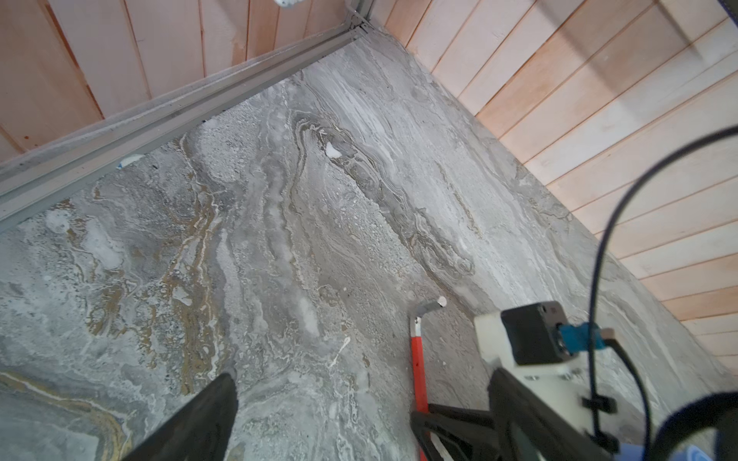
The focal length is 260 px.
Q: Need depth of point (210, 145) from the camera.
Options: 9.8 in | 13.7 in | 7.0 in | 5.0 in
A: 9.8 in
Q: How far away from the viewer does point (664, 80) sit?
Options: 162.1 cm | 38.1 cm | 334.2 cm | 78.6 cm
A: 38.1 cm
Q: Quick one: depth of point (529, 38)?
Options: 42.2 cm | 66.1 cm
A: 42.2 cm
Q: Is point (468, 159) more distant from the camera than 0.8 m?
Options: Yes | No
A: No
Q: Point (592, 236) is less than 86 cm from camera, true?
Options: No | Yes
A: Yes
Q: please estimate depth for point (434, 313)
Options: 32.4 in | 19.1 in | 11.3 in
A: 11.3 in
